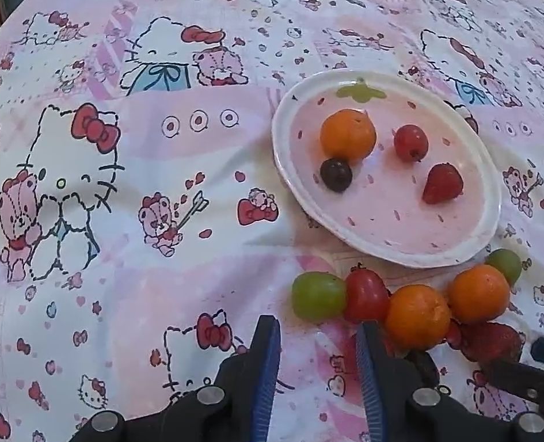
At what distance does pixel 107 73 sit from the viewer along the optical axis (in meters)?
0.259

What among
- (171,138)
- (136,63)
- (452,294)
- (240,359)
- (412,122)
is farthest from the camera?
(412,122)

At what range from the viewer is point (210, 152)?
0.250 m

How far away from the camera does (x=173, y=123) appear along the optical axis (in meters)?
0.253

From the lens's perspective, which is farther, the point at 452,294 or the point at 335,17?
the point at 335,17

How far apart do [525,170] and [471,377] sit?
0.221 m

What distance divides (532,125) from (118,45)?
44.1 centimetres

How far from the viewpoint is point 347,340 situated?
8.01 inches

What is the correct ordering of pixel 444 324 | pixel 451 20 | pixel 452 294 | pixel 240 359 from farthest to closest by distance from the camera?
pixel 451 20
pixel 452 294
pixel 444 324
pixel 240 359

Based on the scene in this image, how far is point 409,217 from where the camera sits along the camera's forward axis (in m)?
0.261

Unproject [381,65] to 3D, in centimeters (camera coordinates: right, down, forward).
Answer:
(10.7, -15.9, 32.2)

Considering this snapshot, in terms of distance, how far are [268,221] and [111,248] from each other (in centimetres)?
10.4

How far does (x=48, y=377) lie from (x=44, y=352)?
0.044 feet

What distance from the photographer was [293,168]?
244mm

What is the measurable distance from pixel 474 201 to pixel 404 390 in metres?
0.243

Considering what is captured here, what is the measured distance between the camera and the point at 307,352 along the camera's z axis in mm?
194

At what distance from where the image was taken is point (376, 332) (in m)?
0.102

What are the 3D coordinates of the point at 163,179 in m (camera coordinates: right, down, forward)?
(-0.077, -0.029, 0.240)

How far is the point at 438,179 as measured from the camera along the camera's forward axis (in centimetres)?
26.0

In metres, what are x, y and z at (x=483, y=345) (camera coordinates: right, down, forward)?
(0.137, 0.081, 0.191)

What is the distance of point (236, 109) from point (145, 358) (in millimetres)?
188

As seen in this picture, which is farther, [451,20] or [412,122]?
[451,20]

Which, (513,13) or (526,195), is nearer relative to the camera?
(526,195)
